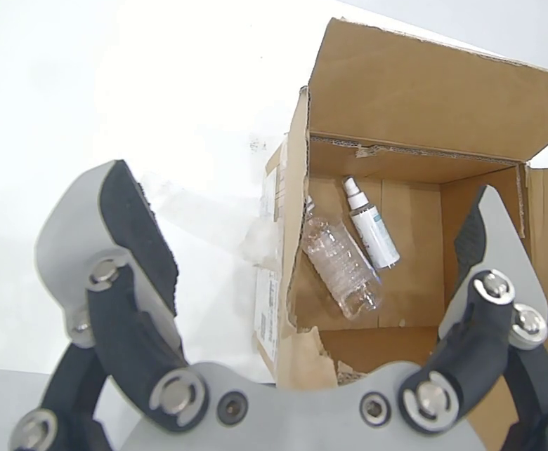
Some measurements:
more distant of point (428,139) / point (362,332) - point (362,332)
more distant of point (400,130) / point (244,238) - point (244,238)
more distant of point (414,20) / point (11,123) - point (414,20)
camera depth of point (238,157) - 47.3 centimeters
